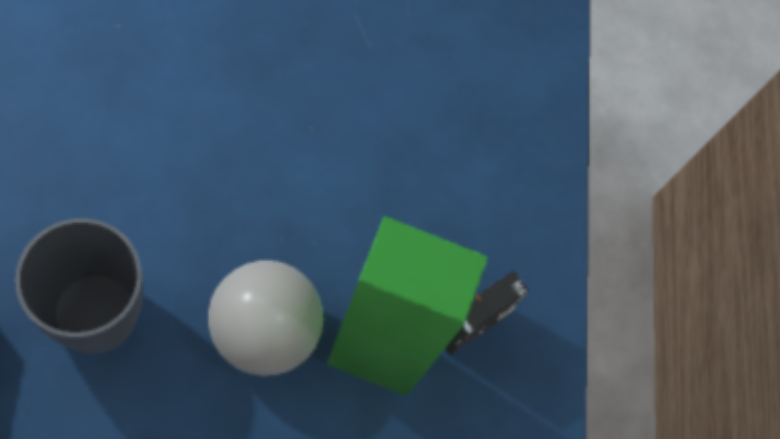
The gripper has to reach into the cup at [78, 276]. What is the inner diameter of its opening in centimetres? 6.2 cm.
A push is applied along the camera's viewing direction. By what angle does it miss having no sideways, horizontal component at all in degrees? 21 deg.
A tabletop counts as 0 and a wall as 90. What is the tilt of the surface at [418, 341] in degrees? 90 deg.
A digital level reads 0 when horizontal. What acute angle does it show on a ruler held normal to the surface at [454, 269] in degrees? 90 deg.
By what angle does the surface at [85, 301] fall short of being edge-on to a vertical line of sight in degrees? 90 deg.
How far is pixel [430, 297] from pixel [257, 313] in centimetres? 14.1 cm.
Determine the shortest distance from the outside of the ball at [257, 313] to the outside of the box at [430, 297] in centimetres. 1.0 cm.
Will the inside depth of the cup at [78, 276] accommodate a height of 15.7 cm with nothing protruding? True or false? False.
